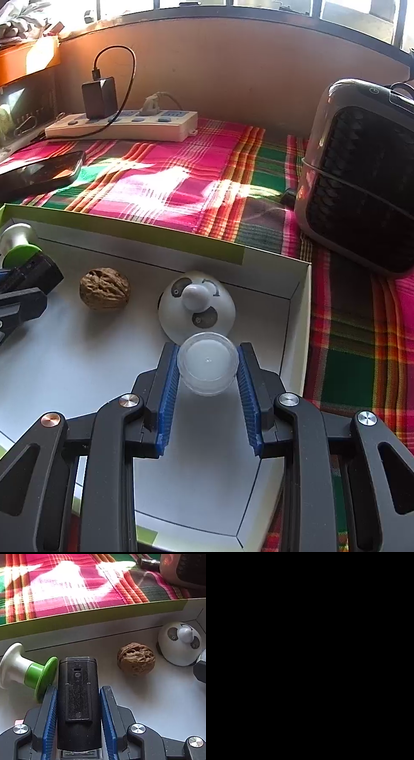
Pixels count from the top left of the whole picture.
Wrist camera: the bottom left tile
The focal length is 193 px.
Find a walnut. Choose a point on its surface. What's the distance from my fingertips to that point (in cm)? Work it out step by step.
Where the fingertips would meet: pixel (77, 693), depth ≈ 13.1 cm
Walnut: pixel (136, 660), depth ≈ 13.0 cm
Forward = object depth - fingertip depth = 13.0 - 13.1 = -0.1 cm
Right of the fingertips ≈ 4.1 cm
Down from the fingertips ≈ -2.2 cm
Straight-line distance = √(forward² + right² + down²) = √((-0.1)² + 4.1² + (-2.2)²) = 4.7 cm
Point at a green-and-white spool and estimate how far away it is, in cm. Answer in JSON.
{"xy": [28, 670], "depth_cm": 11.1}
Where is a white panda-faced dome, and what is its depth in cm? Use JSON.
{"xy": [179, 643], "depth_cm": 15.0}
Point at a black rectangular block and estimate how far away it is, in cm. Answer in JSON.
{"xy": [78, 696], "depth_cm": 10.7}
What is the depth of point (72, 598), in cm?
20.0
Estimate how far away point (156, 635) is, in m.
0.174
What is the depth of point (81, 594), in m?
0.205
